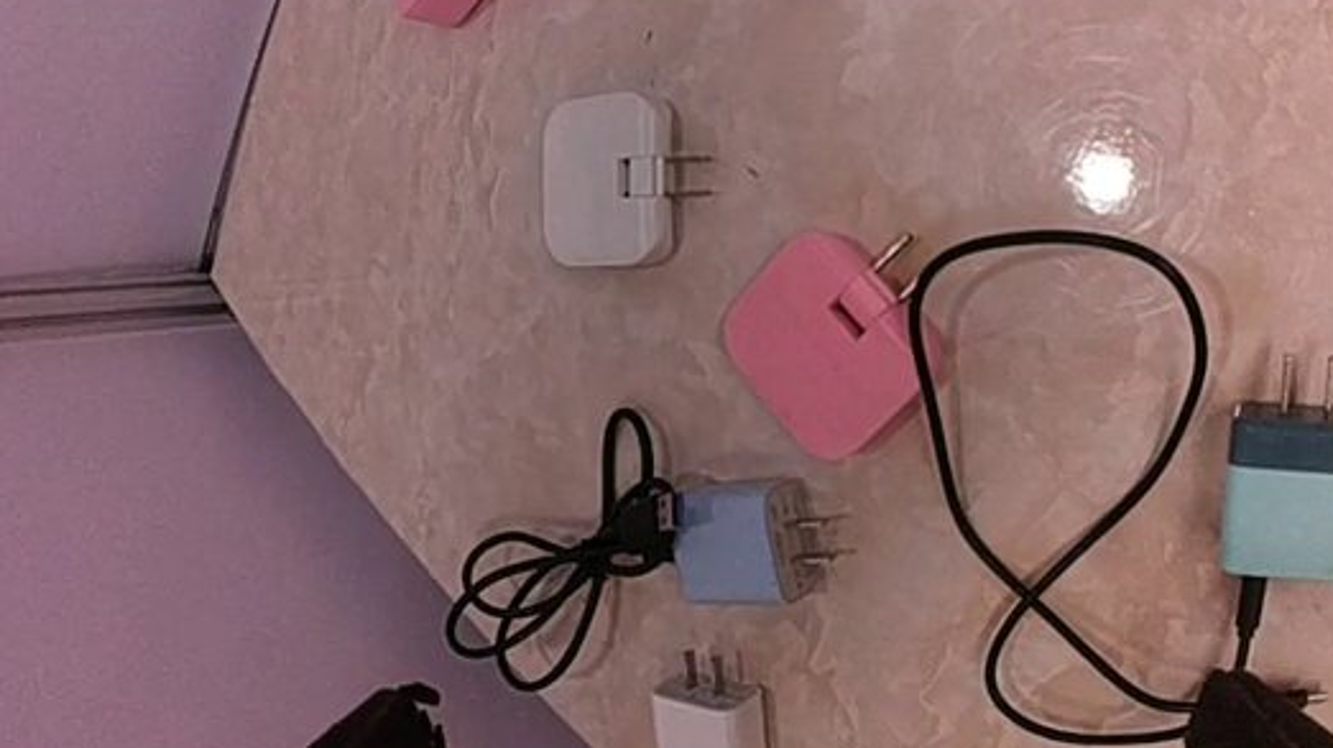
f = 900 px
Which way would a fan aimed from the white adapter located at 611,172 at the pink adapter located at 815,333 push the air, right or left as seen by the camera?
Right.
If the image were flipped so that left becomes right, which side of the pink adapter located at 815,333 would the white adapter located at 611,172 be on, right or left?
Right.
